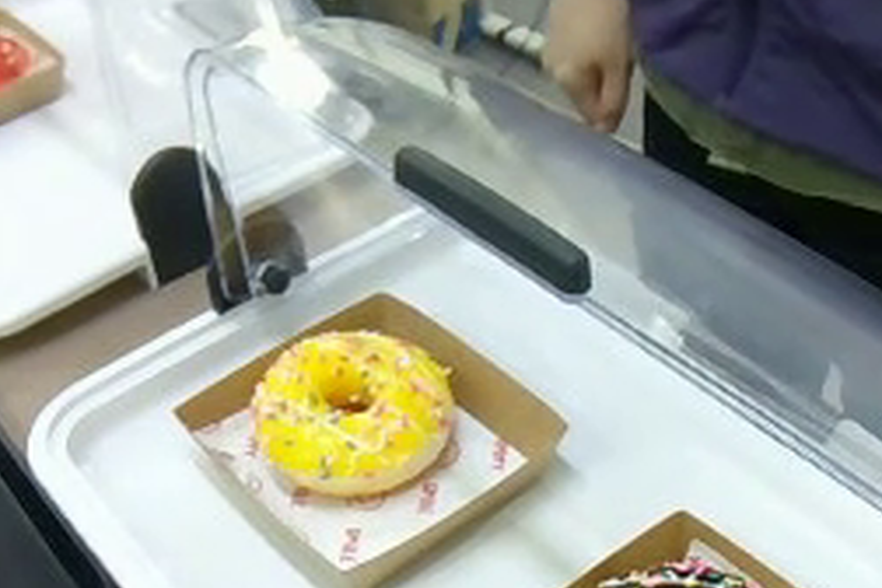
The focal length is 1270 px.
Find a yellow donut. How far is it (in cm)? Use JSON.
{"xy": [351, 404], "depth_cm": 59.9}
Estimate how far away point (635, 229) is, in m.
0.42
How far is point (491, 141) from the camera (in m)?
0.46
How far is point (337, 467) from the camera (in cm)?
56.9
